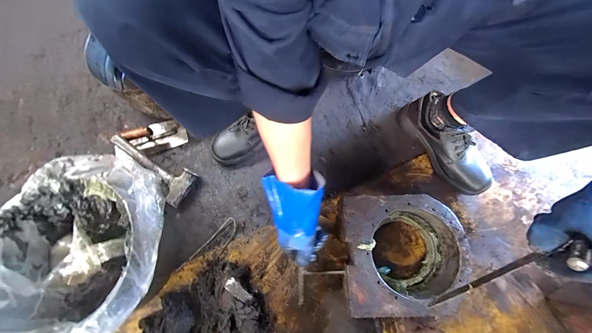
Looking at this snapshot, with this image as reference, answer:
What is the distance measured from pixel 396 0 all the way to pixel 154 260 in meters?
0.541

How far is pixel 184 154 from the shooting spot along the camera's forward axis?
2.284 feet

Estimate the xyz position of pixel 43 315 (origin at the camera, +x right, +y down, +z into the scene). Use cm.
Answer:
(-47.6, 28.0, 48.2)

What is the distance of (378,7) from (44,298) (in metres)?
0.725

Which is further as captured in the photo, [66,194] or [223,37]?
[66,194]

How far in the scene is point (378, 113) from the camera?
0.707 m

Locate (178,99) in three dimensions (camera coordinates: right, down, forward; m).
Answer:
(-0.170, -0.097, 0.371)

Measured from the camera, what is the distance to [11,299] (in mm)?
447

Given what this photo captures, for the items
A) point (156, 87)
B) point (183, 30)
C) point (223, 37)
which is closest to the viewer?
point (183, 30)

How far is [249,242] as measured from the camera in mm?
614

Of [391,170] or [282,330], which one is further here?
[391,170]

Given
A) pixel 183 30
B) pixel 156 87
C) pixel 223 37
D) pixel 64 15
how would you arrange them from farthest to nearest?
pixel 64 15
pixel 156 87
pixel 223 37
pixel 183 30

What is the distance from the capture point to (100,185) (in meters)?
0.488

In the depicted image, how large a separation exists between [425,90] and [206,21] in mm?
654

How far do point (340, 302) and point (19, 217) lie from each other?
665 mm

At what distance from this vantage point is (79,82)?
0.803m

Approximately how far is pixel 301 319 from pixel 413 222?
0.342 metres

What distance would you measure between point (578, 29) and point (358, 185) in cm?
44.3

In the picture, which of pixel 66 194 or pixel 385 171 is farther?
pixel 385 171

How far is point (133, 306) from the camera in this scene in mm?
472

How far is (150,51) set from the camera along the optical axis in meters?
0.235

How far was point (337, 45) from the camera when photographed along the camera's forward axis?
289 mm

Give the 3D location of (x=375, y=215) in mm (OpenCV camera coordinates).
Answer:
(163, 102, 529)
